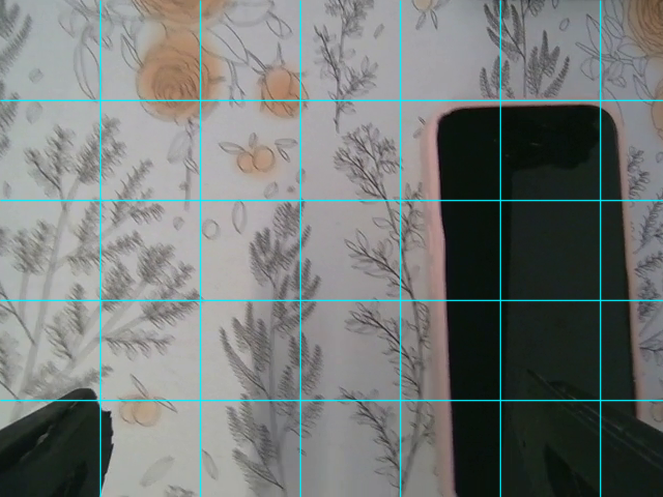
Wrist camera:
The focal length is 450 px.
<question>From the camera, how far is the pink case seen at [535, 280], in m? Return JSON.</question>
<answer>{"result_m": 0.163}</answer>
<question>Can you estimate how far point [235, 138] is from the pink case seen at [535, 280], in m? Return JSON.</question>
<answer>{"result_m": 0.120}</answer>
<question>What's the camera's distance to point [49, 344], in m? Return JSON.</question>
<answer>{"result_m": 0.151}</answer>
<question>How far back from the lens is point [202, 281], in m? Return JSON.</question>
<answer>{"result_m": 0.159}</answer>
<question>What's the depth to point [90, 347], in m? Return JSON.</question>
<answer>{"result_m": 0.153}</answer>
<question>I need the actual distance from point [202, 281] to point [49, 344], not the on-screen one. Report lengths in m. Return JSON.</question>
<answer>{"result_m": 0.058}</answer>
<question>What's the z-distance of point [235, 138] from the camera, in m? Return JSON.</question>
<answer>{"result_m": 0.162}</answer>
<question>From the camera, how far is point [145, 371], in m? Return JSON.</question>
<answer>{"result_m": 0.155}</answer>
